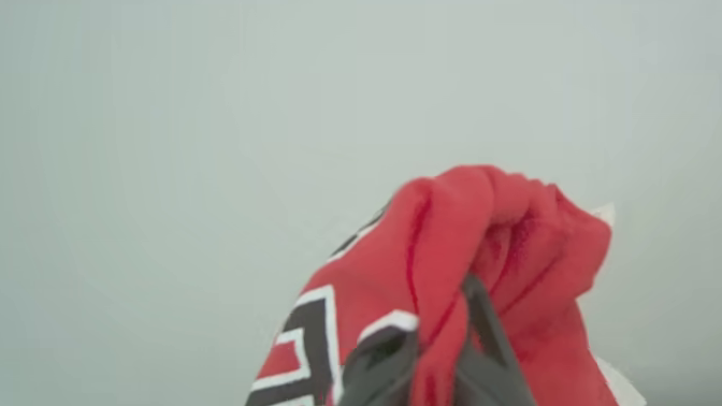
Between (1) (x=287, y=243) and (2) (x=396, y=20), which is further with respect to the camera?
(1) (x=287, y=243)

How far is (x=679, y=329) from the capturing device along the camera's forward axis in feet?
1.508

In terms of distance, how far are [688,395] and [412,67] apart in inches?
17.45

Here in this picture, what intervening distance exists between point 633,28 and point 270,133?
29.5cm

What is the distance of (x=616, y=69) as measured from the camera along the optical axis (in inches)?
15.09

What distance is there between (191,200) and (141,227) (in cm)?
6.5

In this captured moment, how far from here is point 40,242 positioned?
0.555 meters

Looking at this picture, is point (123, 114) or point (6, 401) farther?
point (6, 401)

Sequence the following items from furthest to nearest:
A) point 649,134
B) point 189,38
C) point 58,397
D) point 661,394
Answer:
point 58,397 → point 661,394 → point 189,38 → point 649,134

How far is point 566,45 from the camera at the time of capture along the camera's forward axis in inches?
15.15

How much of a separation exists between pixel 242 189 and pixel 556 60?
0.942ft

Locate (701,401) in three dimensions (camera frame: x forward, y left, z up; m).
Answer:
(0.489, -0.366, -0.210)

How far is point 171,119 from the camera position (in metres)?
0.473

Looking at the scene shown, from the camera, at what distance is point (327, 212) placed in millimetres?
479

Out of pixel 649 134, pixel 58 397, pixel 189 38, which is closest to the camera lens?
pixel 649 134

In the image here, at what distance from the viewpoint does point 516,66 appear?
0.398m

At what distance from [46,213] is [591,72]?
51.3 cm

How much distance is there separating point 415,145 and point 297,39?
122mm

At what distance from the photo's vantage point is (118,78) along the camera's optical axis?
46.8cm

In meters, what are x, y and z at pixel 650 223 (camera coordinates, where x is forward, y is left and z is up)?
(0.423, -0.252, -0.016)

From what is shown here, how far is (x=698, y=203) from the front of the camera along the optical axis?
0.407 m

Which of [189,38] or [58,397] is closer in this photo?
[189,38]

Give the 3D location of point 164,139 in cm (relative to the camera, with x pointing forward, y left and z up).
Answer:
(48.1, 16.8, 5.4)
